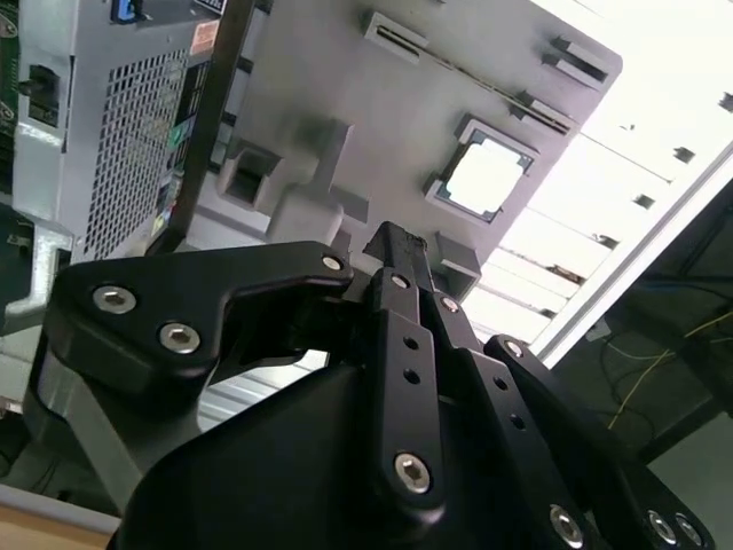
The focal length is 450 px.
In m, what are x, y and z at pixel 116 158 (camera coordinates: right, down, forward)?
(-0.118, -0.054, 0.214)

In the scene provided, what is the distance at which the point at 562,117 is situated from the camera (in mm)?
285

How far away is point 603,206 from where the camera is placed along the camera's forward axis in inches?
13.63

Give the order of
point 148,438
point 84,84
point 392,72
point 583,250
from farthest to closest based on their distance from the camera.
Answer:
point 583,250, point 392,72, point 84,84, point 148,438

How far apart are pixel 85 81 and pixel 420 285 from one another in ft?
0.455

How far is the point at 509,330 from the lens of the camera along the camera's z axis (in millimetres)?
412

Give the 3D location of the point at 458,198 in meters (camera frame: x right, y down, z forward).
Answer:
(0.068, -0.053, 0.326)

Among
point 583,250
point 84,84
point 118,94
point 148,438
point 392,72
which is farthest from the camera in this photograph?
point 583,250

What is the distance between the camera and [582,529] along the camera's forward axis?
0.212 ft

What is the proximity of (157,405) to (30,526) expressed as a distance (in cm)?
114.5

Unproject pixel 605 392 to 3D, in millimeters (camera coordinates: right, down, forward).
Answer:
(832, 415, 1555)

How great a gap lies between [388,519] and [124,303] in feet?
0.167

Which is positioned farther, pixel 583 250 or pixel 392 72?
pixel 583 250

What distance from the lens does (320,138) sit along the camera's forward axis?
321mm

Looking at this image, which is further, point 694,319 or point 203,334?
point 694,319

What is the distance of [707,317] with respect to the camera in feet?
4.448

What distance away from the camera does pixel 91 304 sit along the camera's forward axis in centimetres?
6.8

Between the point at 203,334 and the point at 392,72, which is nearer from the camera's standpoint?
the point at 203,334

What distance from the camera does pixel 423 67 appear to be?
293 millimetres

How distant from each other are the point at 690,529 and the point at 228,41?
1.018 ft

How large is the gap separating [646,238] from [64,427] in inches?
15.66

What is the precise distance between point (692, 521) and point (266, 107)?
30.7 cm

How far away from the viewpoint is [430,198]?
32.9 centimetres
